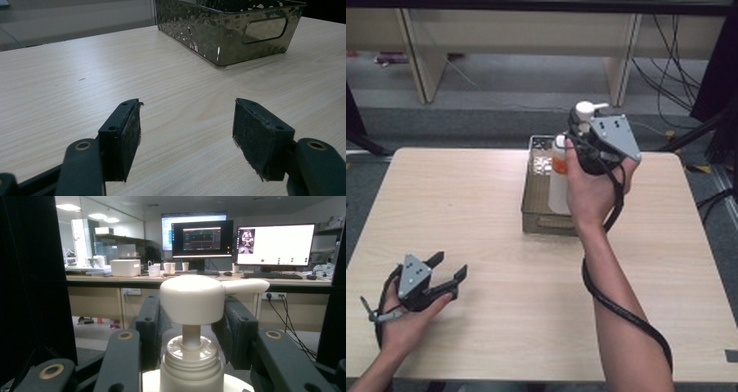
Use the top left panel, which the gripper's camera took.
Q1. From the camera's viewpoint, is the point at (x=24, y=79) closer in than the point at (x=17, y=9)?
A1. yes

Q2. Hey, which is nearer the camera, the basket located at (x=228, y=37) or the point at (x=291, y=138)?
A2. the point at (x=291, y=138)

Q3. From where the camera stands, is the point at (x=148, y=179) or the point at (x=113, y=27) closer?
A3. the point at (x=148, y=179)

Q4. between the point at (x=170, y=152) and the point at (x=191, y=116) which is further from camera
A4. the point at (x=191, y=116)

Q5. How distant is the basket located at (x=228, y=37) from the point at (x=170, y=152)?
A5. around 18.2 centimeters

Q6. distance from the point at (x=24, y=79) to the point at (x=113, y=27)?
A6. around 129.9 centimeters

